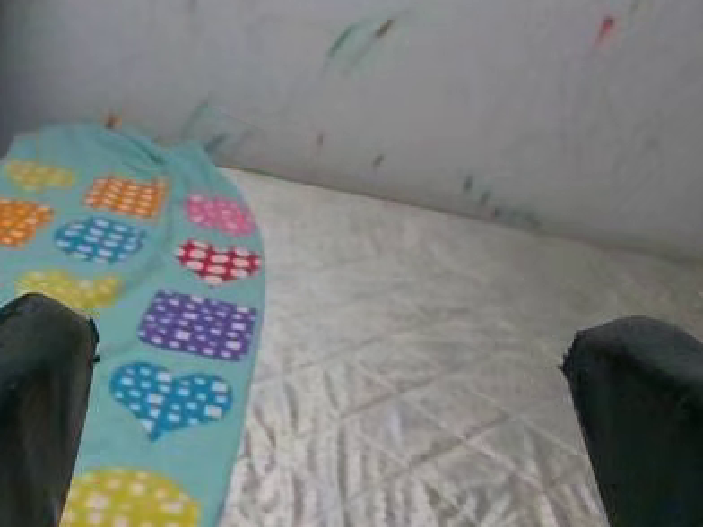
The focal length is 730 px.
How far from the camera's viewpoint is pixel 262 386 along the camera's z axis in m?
0.76

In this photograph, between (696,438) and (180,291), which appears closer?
(696,438)

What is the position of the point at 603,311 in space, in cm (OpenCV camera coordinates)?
(37.7, 7.4, 115.2)

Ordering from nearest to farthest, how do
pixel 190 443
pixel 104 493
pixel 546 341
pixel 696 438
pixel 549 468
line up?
1. pixel 696 438
2. pixel 104 493
3. pixel 190 443
4. pixel 549 468
5. pixel 546 341

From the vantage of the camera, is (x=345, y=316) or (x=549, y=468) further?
(x=345, y=316)

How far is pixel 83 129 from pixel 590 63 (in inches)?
34.90

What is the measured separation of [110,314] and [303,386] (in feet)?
0.77

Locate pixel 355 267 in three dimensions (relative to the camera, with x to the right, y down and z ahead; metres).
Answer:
(0.004, 0.008, 1.074)

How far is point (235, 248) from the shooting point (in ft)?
3.38

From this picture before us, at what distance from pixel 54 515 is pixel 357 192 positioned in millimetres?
1323

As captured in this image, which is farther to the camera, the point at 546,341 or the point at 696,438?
the point at 546,341

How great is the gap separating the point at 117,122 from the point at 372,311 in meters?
0.67

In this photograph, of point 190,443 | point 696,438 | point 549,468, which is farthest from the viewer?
point 549,468

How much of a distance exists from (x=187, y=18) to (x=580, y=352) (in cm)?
128.4

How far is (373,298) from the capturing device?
1.00 meters

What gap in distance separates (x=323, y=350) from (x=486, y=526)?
0.924 feet

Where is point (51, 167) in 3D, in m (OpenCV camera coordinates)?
(-0.464, -0.148, 1.094)

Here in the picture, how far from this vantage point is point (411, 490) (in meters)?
0.68

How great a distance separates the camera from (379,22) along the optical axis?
1.29 meters

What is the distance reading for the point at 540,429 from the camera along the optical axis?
2.686ft

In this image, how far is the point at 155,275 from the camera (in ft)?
2.97

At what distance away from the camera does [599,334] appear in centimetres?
10.3

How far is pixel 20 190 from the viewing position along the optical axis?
100.6 cm
